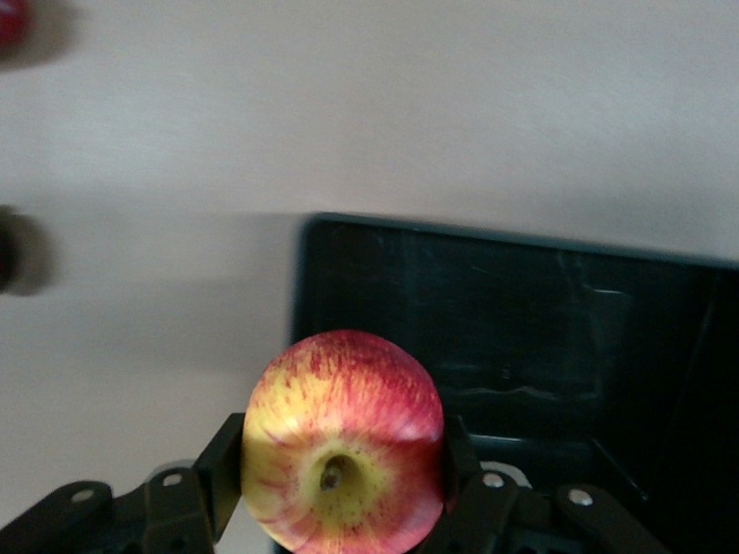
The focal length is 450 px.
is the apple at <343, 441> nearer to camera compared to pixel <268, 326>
Yes

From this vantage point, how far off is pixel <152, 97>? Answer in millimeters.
297

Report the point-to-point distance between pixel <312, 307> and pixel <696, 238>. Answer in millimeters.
291

